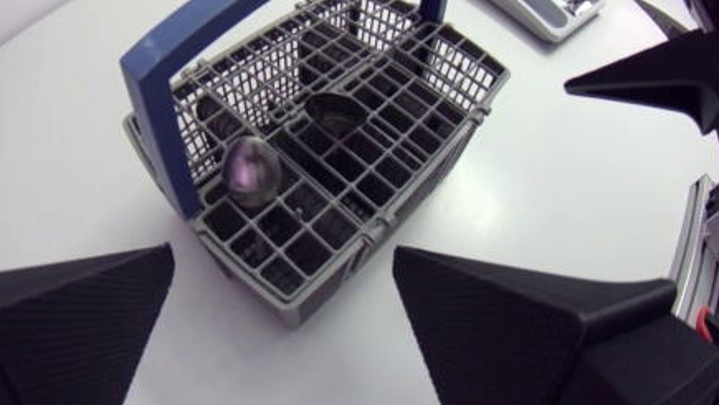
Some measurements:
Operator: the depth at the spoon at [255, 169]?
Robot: 15.7 cm
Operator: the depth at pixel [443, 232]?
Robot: 31.4 cm
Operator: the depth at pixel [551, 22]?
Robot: 48.1 cm
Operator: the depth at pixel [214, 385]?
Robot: 23.5 cm
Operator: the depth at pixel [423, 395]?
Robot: 25.4 cm
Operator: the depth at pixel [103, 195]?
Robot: 28.4 cm
